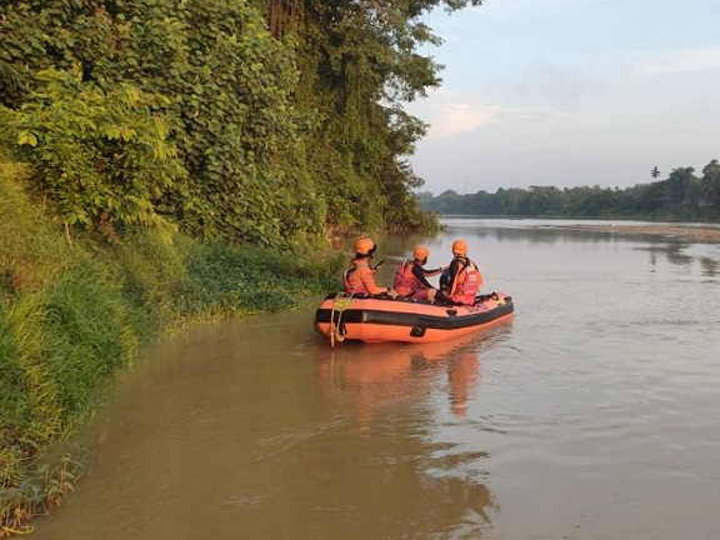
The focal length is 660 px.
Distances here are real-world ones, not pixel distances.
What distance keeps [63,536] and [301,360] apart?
14.8ft

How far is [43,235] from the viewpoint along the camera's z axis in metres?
6.86

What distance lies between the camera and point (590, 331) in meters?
10.2

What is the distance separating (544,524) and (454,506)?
0.57 metres

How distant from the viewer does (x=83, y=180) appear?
24.1 ft

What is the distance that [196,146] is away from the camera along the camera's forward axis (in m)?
10.7

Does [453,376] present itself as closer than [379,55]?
Yes

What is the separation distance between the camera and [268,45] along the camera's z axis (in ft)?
38.9

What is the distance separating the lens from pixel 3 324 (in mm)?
4872

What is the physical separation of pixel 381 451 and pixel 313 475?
67cm

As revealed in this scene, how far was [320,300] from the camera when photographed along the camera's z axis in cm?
1247

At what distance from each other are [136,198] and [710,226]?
226 feet

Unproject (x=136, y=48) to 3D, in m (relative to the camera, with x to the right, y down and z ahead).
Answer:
(-3.29, -3.28, 9.95)

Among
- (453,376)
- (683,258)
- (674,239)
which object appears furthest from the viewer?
(674,239)

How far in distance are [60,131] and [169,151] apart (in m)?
1.21

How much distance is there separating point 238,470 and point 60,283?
9.07 ft

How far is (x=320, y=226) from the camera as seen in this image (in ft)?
48.2

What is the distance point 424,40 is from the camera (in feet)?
75.2

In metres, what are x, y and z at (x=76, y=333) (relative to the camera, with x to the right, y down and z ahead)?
(-2.53, 0.57, 6.03)

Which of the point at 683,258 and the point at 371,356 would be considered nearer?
the point at 371,356

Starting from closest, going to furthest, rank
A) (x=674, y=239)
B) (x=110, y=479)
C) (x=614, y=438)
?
(x=110, y=479), (x=614, y=438), (x=674, y=239)

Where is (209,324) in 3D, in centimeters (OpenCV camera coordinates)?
(-220, 80, 978)
